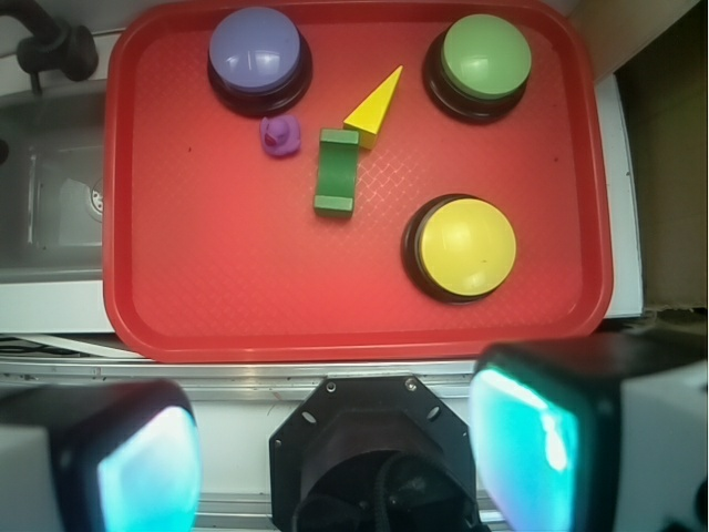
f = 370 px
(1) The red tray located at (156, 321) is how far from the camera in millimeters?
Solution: Around 301 mm
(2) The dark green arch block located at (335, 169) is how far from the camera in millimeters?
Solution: Around 283 mm
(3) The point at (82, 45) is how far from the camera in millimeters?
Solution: Around 297 mm
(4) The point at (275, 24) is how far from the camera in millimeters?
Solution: Around 273 mm
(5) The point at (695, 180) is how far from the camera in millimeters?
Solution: Around 266 mm
